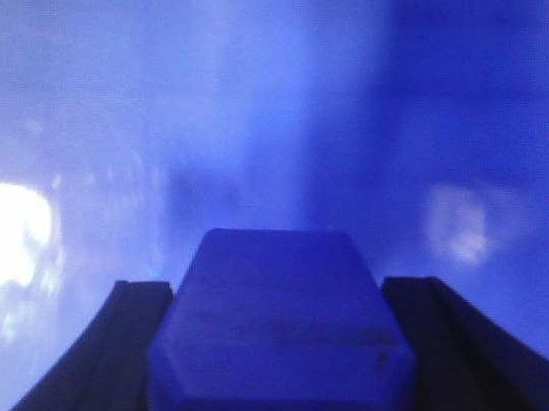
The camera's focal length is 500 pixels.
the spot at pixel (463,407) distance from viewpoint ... 0.077 m
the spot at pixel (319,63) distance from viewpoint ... 0.180 m
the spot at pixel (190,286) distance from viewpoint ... 0.094 m
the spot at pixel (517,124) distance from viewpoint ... 0.196 m
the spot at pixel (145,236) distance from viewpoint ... 0.184 m
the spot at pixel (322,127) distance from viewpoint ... 0.186 m
